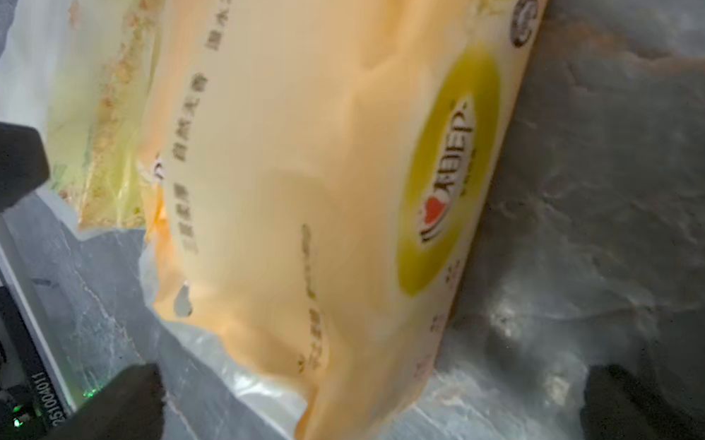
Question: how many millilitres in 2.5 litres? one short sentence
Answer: 2.5 litres is 2500 millilitres.

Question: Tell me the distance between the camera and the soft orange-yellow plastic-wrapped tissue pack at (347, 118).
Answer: Around 3.0 inches.

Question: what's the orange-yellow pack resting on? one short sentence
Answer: It's resting on a grey, marble-look surface.

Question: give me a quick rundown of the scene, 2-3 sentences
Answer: A pale orange plastic-wrapped pack with Chinese text and a brand logo lies on a grey marbled surface. Next to it at the upper left is another clear and yellowish-green plastic package. Dark, blurry parts show at the edges, and there's a device with small green lights in the lower left corner.

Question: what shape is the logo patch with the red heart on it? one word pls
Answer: Oval

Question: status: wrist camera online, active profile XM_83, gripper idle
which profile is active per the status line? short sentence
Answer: The active profile is XM_83.

